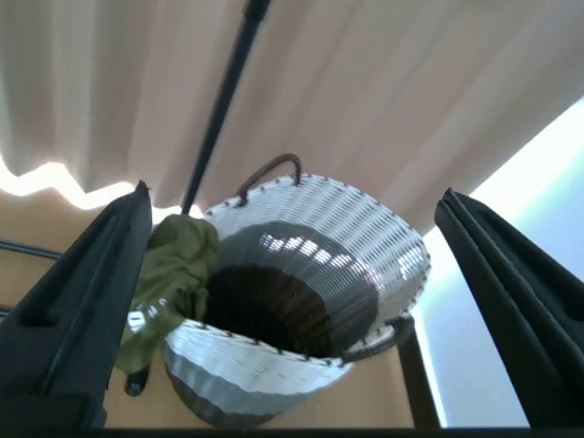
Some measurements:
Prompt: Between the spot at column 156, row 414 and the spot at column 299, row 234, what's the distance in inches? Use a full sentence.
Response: The direct distance between the spot at column 156, row 414 and the spot at column 299, row 234 works out to 18.1 in.

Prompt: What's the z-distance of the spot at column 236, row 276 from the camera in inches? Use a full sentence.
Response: Looking through the camera, the spot at column 236, row 276 is about 33.8 in away.

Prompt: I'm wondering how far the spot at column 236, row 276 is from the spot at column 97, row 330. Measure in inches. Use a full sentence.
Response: The Euclidean distance from the spot at column 97, row 330 to the spot at column 236, row 276 measures 29.1 in.

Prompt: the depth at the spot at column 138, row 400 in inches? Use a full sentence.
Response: The estimated depth of the spot at column 138, row 400 from the camera is 29.5 in.

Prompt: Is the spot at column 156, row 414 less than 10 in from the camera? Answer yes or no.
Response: No.

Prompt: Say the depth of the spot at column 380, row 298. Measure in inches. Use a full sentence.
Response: The spot at column 380, row 298 is at a depth of 30.5 in.

